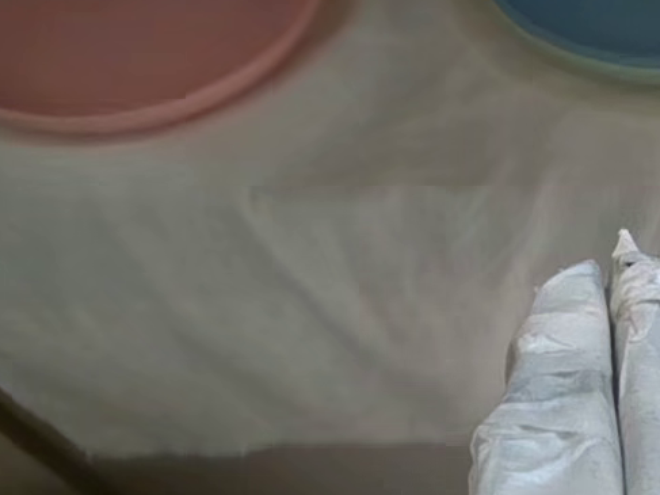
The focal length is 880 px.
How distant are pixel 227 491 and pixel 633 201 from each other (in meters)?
0.400

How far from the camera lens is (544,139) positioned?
0.369m

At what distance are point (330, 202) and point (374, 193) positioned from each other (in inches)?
0.79

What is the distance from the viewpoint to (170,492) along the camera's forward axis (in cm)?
65.9

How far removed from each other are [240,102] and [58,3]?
5.07 inches

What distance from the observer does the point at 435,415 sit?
467 millimetres

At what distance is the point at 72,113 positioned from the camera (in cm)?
42.6

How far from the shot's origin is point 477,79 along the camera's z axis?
1.302 ft

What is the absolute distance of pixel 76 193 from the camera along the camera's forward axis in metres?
0.425

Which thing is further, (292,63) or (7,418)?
(7,418)

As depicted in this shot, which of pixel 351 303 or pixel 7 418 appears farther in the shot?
pixel 7 418

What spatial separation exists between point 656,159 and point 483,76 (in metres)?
0.089

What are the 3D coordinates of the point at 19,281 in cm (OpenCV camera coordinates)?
(-14.0, 1.8, 45.5)

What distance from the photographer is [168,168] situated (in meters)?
0.414

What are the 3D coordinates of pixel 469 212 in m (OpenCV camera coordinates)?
(0.061, -0.015, 0.379)

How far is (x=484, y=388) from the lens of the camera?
439 millimetres

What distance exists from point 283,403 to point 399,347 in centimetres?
9.8

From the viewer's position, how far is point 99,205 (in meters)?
0.425

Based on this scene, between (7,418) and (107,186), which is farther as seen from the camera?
(7,418)

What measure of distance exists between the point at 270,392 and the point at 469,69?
8.12 inches

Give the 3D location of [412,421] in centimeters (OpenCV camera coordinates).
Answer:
(4.6, 9.6, 48.0)
